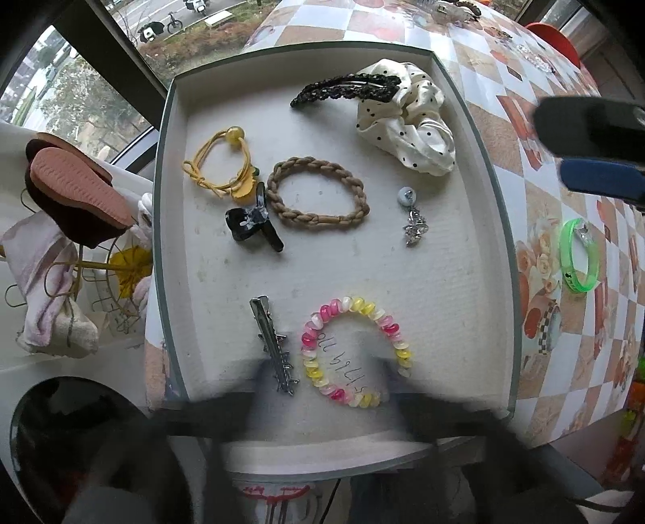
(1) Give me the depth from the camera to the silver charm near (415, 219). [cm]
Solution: 15.2 cm
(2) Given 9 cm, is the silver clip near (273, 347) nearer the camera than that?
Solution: No
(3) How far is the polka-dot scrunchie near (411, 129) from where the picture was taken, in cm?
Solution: 13.0 cm
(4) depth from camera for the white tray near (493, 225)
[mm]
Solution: 136 mm
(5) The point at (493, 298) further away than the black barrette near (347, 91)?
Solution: Yes
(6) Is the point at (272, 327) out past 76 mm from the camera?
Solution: Yes
